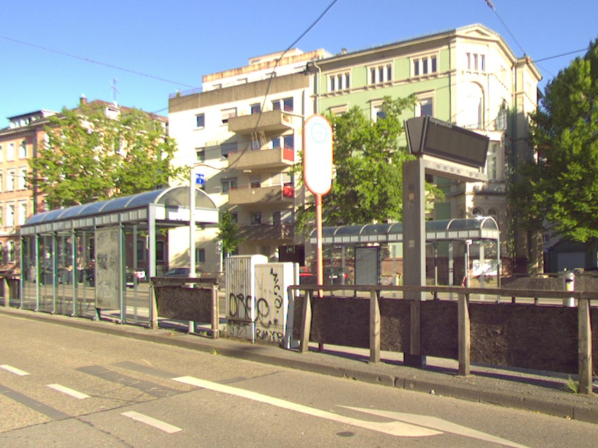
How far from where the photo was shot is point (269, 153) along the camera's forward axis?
41840 mm

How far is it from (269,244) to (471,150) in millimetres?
35831

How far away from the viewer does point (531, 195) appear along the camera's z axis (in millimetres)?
30945

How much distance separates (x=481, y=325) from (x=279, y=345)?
371cm

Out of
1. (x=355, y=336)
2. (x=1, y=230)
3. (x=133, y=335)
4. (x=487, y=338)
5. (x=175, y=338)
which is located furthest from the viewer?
(x=1, y=230)

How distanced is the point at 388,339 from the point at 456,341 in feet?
3.57

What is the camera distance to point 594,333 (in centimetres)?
507

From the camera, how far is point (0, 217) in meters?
65.3

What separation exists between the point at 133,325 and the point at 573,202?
23447 millimetres

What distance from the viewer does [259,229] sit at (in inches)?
1653

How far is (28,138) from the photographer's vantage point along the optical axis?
207 feet

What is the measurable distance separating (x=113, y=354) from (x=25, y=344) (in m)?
2.67

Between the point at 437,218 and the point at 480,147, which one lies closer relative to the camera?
the point at 480,147

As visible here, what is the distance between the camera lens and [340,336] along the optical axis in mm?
7795

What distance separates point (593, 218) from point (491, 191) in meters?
7.19

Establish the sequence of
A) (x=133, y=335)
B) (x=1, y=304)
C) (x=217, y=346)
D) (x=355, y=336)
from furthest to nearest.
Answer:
1. (x=1, y=304)
2. (x=133, y=335)
3. (x=217, y=346)
4. (x=355, y=336)

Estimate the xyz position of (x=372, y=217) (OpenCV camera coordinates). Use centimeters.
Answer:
(439, -40, 3241)

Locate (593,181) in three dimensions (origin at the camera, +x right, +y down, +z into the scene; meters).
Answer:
(16.10, -2.31, 28.41)

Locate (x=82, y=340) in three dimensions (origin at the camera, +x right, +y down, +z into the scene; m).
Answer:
(-4.21, 2.27, 11.49)

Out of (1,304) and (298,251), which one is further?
(298,251)

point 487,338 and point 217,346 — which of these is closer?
point 487,338

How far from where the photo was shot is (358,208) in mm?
33031

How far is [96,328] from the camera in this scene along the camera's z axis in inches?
496
